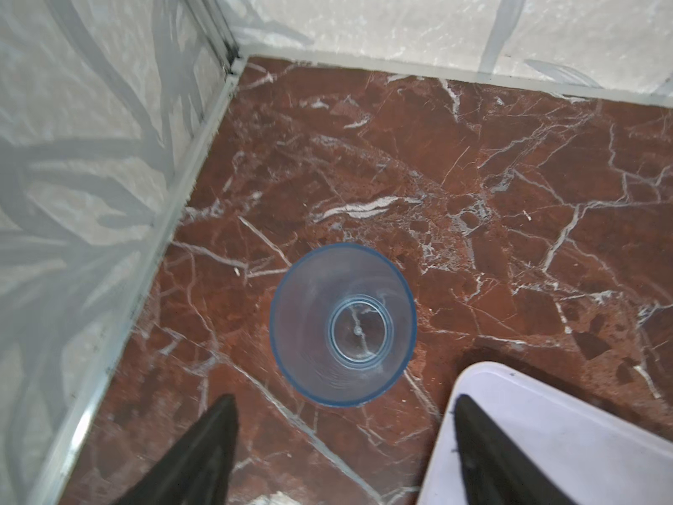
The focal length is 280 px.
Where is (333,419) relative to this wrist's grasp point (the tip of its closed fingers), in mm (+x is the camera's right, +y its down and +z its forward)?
(-6, 99, 176)

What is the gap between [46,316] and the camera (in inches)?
12.74

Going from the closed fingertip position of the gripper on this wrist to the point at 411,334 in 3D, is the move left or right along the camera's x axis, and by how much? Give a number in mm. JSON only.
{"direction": "right", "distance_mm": 36}

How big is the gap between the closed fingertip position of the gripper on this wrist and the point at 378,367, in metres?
0.060

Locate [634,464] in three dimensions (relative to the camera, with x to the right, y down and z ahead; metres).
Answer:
(0.247, 0.164, 0.224)

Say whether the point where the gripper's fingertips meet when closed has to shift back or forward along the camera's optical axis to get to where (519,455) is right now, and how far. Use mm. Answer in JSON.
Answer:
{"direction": "back", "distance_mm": 29}

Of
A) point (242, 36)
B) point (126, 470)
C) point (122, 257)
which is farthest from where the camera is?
point (242, 36)

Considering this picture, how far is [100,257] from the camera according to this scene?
1.192 feet

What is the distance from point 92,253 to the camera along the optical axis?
1.163 feet

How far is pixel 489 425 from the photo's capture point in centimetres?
7.6

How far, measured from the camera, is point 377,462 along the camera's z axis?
0.256m

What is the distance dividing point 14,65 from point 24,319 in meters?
0.227

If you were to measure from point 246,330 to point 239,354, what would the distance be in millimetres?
24

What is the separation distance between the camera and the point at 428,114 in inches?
13.71

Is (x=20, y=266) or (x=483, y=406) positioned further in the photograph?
(x=20, y=266)

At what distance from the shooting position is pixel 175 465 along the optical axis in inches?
2.66

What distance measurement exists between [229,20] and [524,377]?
0.563 meters

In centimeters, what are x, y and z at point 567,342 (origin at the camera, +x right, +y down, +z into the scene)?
(21.8, 7.9, 25.8)

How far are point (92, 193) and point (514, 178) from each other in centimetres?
48.4

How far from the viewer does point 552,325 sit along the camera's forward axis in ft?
0.864

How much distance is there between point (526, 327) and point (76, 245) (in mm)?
491

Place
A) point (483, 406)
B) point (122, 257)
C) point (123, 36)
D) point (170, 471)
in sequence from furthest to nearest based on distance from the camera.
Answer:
point (122, 257)
point (123, 36)
point (483, 406)
point (170, 471)

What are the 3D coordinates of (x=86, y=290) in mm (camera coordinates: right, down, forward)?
(-302, 43, 356)

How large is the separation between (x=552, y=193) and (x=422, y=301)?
0.594 feet

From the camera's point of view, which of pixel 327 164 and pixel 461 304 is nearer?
pixel 461 304

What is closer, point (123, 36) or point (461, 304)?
point (461, 304)

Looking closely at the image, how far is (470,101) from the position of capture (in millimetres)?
344
